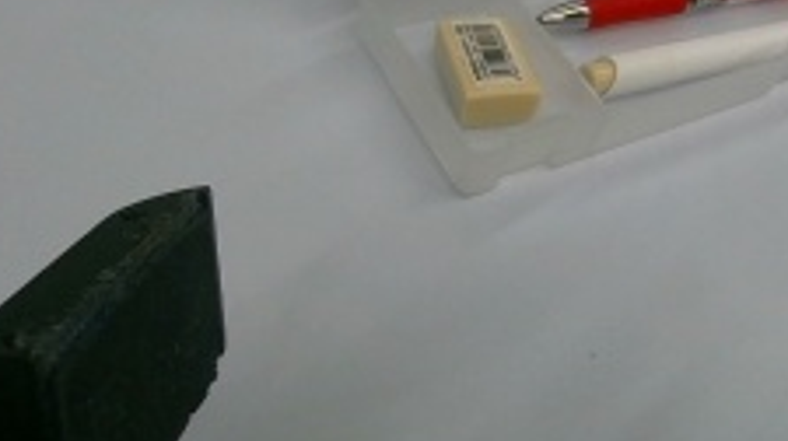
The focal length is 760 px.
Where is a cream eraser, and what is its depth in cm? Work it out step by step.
Pixel: (495, 89)
Opposite edges: (444, 83), (524, 57)
Span in the image = sqrt((524 - 444)^2 + (83 - 57)^2) = 84 px
Physical span: about 2.4 cm
Distance = focal length * physical span / span in the image = 760 * 2.4 / 84 = 21.7 cm
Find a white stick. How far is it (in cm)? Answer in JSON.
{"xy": [632, 71], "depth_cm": 22.9}
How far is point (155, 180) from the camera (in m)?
0.193
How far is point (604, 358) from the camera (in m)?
0.179
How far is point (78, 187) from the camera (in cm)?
18.8
